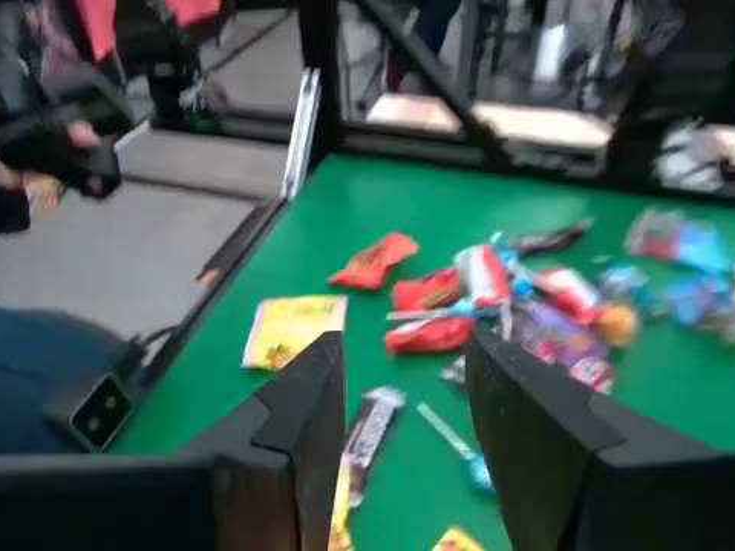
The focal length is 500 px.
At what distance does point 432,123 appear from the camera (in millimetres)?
660

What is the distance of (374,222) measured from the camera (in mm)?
539

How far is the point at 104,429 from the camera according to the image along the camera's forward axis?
34.4 cm

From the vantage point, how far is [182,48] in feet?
2.039

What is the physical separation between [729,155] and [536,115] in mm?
233

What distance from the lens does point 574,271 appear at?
1.531 ft

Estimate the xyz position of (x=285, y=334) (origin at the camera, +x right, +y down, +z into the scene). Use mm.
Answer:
(-69, 50, 421)

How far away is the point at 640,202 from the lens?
1.777 ft

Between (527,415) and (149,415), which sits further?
(149,415)

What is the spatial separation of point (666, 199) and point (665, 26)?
0.180m

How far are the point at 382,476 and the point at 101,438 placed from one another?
196 millimetres

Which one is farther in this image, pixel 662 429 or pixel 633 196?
pixel 633 196

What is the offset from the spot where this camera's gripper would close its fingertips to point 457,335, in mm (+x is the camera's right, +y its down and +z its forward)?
(63, 30, 289)

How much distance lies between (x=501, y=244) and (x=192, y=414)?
31.4 cm

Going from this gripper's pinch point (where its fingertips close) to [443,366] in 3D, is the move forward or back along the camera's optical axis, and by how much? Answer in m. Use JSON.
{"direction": "forward", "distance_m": 0.286}

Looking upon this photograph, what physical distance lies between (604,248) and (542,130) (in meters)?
0.235

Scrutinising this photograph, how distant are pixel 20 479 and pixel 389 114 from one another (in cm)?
70.9

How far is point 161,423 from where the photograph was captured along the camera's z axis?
36.9cm

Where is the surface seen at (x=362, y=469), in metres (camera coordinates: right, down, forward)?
(-0.004, 0.128, 0.328)

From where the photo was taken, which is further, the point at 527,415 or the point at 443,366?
the point at 443,366

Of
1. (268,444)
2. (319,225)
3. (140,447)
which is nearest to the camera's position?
(268,444)

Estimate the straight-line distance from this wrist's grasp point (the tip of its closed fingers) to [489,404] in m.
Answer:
0.022

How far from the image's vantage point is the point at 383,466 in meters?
0.339

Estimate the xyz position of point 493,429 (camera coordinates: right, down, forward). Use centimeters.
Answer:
(2.3, 2.8, 9.1)

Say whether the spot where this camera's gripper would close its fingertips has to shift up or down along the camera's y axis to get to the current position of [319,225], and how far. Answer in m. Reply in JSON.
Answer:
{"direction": "up", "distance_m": 0.072}

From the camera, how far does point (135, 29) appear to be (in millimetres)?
605

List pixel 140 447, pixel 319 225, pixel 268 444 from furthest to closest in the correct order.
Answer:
pixel 319 225, pixel 140 447, pixel 268 444
